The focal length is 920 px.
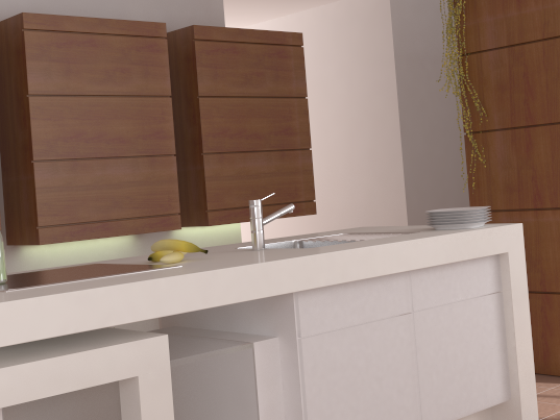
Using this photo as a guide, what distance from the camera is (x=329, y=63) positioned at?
305 inches

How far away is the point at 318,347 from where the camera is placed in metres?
2.82

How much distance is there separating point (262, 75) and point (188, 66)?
52 centimetres

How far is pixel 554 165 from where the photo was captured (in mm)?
4359

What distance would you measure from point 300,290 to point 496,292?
1.06m

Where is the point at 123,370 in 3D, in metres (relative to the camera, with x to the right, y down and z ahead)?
(-0.40, 0.40, 2.35)

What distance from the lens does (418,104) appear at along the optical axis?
7.41 m

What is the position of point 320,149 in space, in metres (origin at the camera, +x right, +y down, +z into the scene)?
(0.35, -0.52, 7.91)

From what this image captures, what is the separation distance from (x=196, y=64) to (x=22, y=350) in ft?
10.9

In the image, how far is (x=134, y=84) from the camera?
5151 millimetres

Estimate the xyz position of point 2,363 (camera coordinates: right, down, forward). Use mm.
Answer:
(-656, 362, 2202)

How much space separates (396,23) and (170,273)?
5.18 m

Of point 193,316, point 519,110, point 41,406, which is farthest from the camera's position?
point 519,110

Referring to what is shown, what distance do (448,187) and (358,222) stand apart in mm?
803

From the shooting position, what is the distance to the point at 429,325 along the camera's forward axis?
10.4ft

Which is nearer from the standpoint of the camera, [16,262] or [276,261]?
[276,261]

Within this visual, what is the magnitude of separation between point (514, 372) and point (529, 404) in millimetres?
141

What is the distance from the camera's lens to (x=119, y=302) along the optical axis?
7.57 feet

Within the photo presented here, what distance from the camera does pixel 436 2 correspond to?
762 centimetres

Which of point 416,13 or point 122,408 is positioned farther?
point 416,13

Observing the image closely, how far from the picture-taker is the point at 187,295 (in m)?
2.45

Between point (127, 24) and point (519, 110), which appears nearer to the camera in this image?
point (519, 110)

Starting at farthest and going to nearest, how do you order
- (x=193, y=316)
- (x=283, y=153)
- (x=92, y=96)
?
(x=283, y=153) > (x=92, y=96) > (x=193, y=316)
